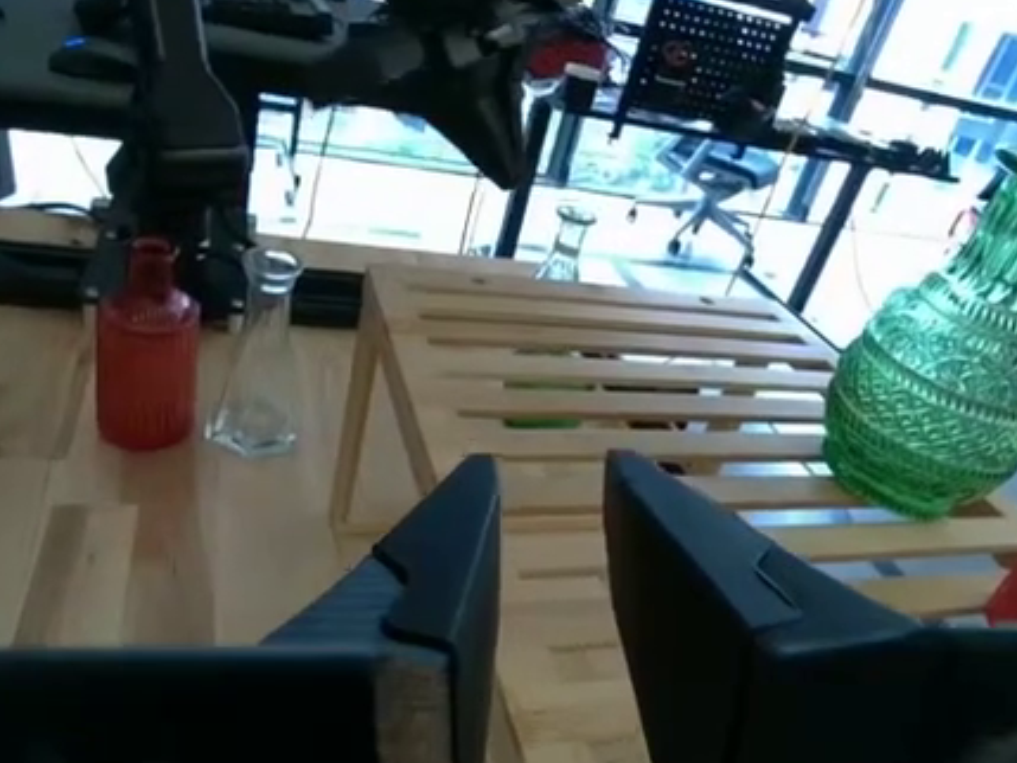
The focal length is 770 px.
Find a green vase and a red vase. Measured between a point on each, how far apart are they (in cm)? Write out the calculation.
Green vase: pixel (951, 377), depth ≈ 26.3 cm
Red vase: pixel (145, 316), depth ≈ 44.9 cm
Difference in the image plane ≈ 36.0 cm
Depth difference = 44.9 − 26.3 = 18.6 cm
Total distance = √(difference in the image plane² + depth difference²) = √(36.0² + 18.6²) = 40.5 cm
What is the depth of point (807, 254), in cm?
332.6
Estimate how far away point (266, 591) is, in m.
0.408
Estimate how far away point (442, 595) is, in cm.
6.5
